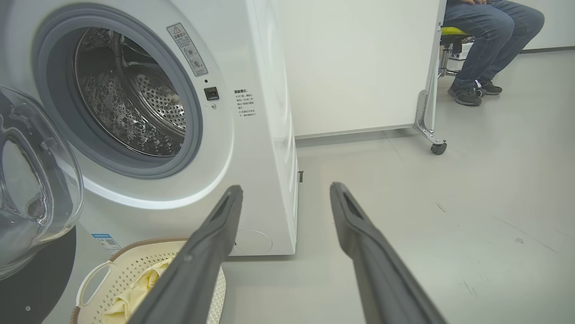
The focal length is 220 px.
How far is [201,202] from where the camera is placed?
0.500 m

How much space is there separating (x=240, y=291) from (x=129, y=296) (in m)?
0.251

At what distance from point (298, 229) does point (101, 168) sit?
530mm

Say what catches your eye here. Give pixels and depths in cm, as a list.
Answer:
- white partition [359,68]: 90.3 cm

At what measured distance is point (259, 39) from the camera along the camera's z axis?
0.339 metres

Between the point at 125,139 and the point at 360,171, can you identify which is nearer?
the point at 125,139

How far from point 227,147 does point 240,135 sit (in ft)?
0.156

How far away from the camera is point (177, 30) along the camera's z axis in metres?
0.333

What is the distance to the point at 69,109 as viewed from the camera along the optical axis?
437 millimetres

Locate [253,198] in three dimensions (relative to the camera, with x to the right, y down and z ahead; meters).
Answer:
(-0.071, 0.083, 0.483)

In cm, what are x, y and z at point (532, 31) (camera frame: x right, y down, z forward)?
(137.4, -71.9, 115.5)

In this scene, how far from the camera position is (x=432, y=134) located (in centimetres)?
93.8

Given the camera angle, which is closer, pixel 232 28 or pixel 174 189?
pixel 232 28

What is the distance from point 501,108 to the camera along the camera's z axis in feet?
3.838

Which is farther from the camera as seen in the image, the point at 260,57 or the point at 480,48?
the point at 480,48

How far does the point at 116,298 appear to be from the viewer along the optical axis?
487 mm

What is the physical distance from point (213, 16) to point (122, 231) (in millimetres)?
577

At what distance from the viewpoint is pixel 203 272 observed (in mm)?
69
